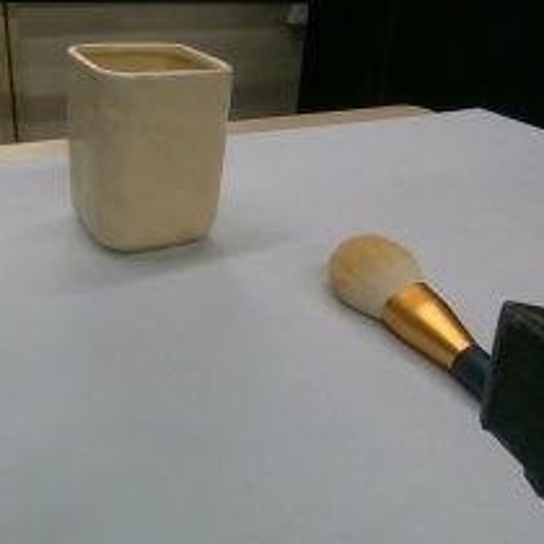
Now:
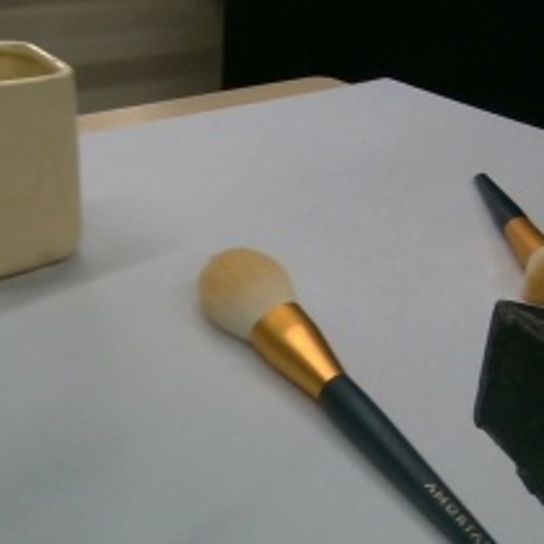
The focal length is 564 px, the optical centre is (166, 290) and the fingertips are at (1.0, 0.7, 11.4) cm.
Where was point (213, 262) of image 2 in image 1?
[345, 246]
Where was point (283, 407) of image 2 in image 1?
[415, 376]
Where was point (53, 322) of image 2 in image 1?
[194, 290]
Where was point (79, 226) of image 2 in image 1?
[214, 211]
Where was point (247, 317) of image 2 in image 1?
[379, 294]
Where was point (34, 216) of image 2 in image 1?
[183, 196]
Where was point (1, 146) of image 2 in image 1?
[168, 128]
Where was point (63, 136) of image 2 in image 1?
[217, 126]
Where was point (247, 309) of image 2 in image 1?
[380, 287]
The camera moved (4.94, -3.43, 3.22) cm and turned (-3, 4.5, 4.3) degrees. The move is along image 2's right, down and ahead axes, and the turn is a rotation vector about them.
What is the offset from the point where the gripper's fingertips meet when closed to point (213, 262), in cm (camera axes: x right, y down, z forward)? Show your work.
Match in image 1: (345, 246)
Lens distortion: small
Corrected for the turn = (345, 246) rotated by (3, -4.5, -4.3) degrees = (293, 206)
Disparity in x = 293 - 213 = 80 px
Pixels from centre = 293 - 166 = 127 px
Depth = (focal length * move right - pixels from centre * move ahead) / disparity = (564 * 4.94 - 127 * 3.22) / 80 = (2786.16 - 408.94) / 80 = 2377.22 / 80 = 29.7 cm
Right of the camera = (x - centre x) * depth / focal length = (213 - 166) * 29.7 / 564 = 2.5 cm
Down from the camera = (y - centre y) * depth / focal length = (262 - 290) * 29.7 / 564 = -1.5 cm
Offset = (right, down, depth) - fingertips = (2.5, -1.5, 29.7) - (1.0, 0.7, 11.4) = (1.5, -2.2, 18.3) cm
Between the fingers? no
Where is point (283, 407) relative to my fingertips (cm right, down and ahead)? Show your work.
Match in image 1: (415, 376)
Lens distortion: small
Corrected for the turn = (415, 376) rotated by (3, -4.5, -4.3) degrees = (367, 327)
Disparity in x = 367 - 283 = 84 px
Pixels from centre = 367 - 166 = 201 px
Depth = (focal length * move right - pixels from centre * move ahead) / disparity = (564 * 4.94 - 201 * 3.22) / 84 = (2786.16 - 647.22) / 84 = 2138.94 / 84 = 25.5 cm
Right of the camera = (x - centre x) * depth / focal length = (283 - 166) * 25.5 / 564 = 5.3 cm
Down from the camera = (y - centre y) * depth / focal length = (407 - 290) * 25.5 / 564 = 5.3 cm
Offset = (right, down, depth) - fingertips = (5.3, 5.3, 25.5) - (1.0, 0.7, 11.4) = (4.3, 4.6, 14.1) cm
Between the fingers? no
